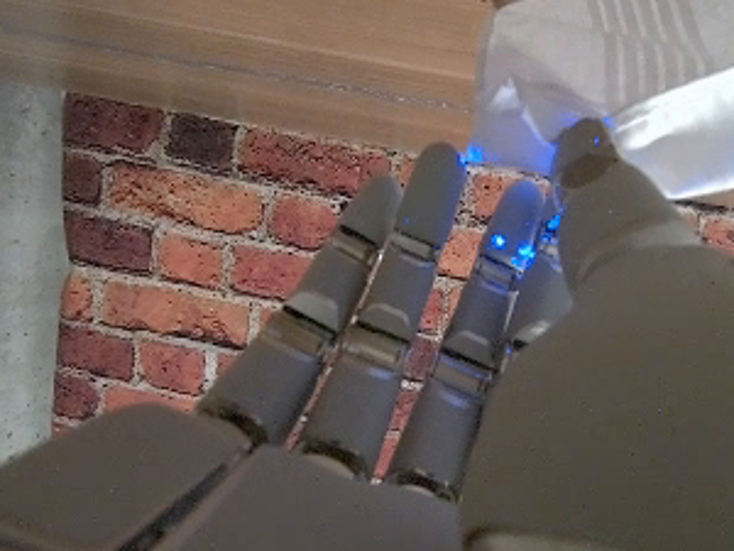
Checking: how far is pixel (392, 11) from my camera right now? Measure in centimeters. 29.4 cm
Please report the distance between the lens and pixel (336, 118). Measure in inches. 23.7 in
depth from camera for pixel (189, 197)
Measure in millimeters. 768 mm
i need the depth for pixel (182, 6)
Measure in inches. 14.4 in
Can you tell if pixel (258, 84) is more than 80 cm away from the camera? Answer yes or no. No
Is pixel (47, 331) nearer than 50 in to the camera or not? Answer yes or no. Yes
